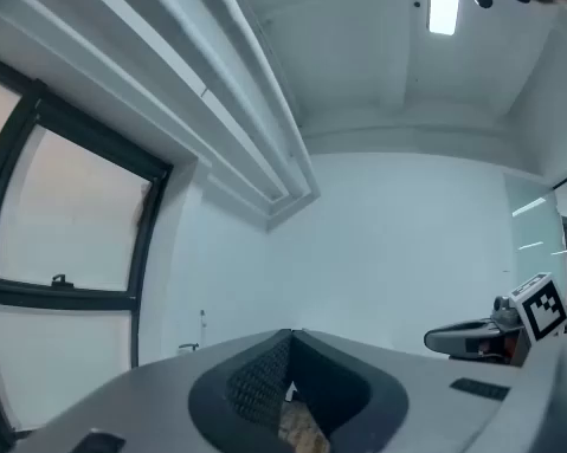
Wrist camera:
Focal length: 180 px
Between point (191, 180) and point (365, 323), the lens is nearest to point (191, 180).
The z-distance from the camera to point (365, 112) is 6.4 feet.
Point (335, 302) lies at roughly 4.6 feet from the camera.
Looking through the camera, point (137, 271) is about 3.0 feet away.
